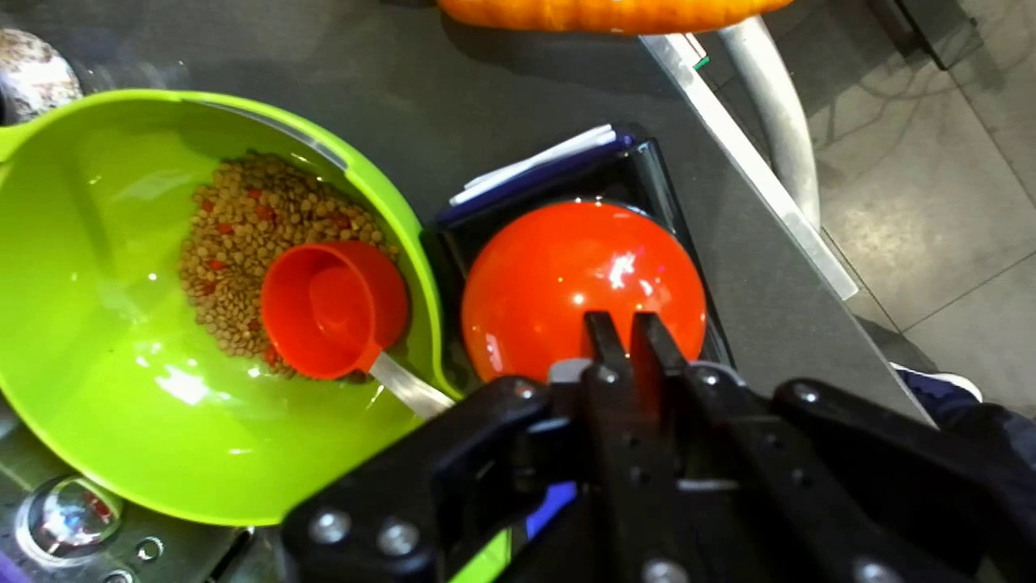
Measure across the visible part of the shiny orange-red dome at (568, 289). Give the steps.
Physical size ≈ 7.7 cm
Opposite edges: (462, 305), (696, 270)
Apparent size = √((696 − 462)² + (305 − 270)²) = 237 px
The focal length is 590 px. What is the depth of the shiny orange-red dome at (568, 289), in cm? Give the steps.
Depth = focal length × physical size ÷ apparent size = 590 × 7.7 ÷ 237 = 19.2 cm
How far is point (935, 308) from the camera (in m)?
1.173
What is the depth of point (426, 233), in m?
0.244
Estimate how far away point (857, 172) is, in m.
1.106
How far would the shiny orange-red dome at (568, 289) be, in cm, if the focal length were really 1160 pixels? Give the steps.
Depth = focal length × physical size ÷ apparent size = 1160 × 7.7 ÷ 237 = 37.7 cm
